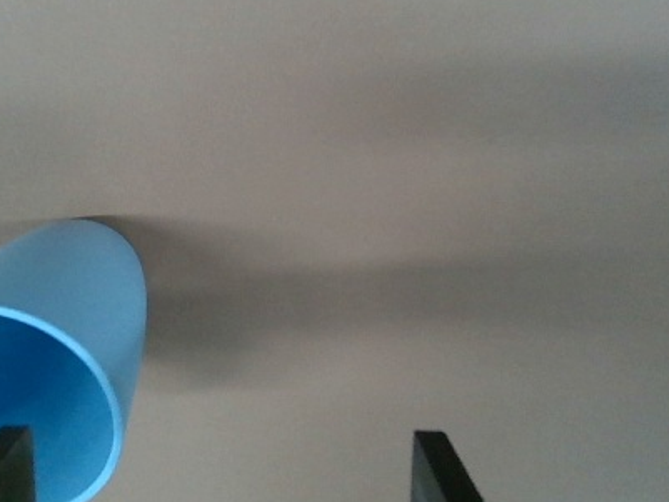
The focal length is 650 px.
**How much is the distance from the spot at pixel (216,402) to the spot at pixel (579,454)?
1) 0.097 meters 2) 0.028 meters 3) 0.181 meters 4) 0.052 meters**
3) 0.181 meters

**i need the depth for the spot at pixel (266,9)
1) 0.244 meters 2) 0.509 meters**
1) 0.244 meters

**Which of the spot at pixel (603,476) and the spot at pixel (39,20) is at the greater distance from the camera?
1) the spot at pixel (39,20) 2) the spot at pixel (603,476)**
2) the spot at pixel (603,476)

